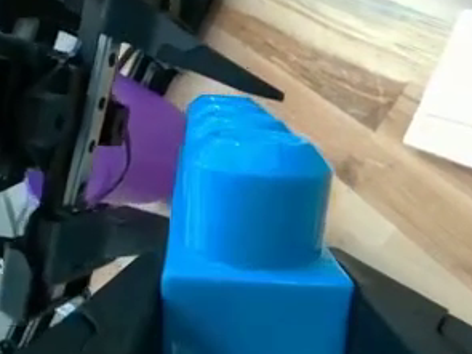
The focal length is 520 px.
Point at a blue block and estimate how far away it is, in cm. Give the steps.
Location: (256, 284)
Edges: (164, 280), (351, 285)
Apparent size = √((351 - 164)² + (285 - 280)²) = 187 px
Real size ≈ 3.0 cm
Distance = focal length × real size / apparent size = 520 × 3.0 / 187 = 8.3 cm
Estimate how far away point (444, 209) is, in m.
0.328
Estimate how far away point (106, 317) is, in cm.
7.3
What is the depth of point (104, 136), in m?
0.255
